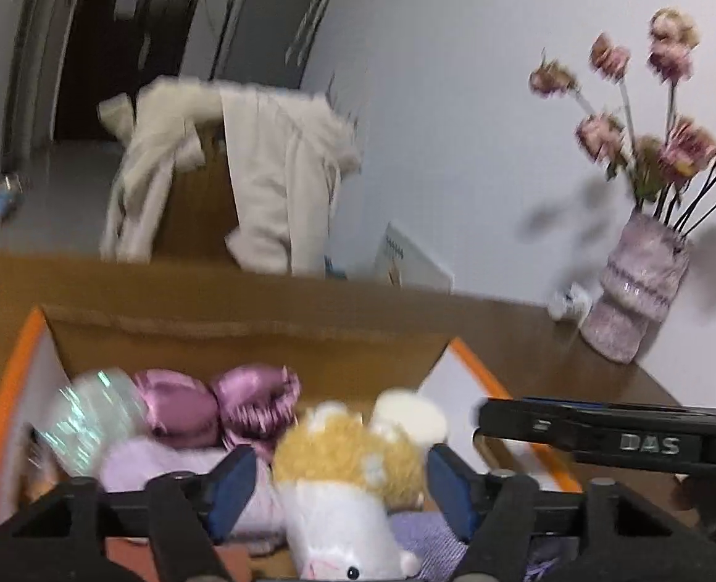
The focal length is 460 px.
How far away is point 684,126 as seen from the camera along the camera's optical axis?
18.62 inches

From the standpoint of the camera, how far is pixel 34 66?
8.770ft

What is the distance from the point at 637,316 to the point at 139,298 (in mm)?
698

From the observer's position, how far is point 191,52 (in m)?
3.720

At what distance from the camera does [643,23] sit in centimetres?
69.8

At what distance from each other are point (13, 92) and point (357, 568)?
3768 mm

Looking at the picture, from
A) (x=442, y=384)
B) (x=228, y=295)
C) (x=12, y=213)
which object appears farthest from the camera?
(x=12, y=213)

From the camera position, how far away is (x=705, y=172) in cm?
58.2

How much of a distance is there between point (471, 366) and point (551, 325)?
0.423 metres

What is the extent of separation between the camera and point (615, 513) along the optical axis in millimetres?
76

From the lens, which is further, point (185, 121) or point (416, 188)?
point (416, 188)

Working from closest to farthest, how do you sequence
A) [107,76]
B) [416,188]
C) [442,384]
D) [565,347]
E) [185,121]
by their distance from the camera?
[442,384]
[565,347]
[185,121]
[416,188]
[107,76]

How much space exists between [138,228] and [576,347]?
0.882 metres

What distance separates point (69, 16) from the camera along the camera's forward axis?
306.0 cm

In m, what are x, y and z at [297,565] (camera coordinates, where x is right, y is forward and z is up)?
(-0.028, 0.190, -0.129)

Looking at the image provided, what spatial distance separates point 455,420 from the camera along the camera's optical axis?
14.13 inches

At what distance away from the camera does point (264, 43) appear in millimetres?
2510

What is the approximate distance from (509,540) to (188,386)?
0.798 ft

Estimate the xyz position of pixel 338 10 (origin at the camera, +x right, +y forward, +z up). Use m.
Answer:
(-0.096, 2.284, 1.611)

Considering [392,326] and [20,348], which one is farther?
[392,326]

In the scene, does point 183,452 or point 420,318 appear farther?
point 420,318

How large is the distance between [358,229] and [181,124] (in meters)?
0.988

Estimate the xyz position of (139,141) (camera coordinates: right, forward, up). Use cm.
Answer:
(-46.2, 87.7, 33.3)
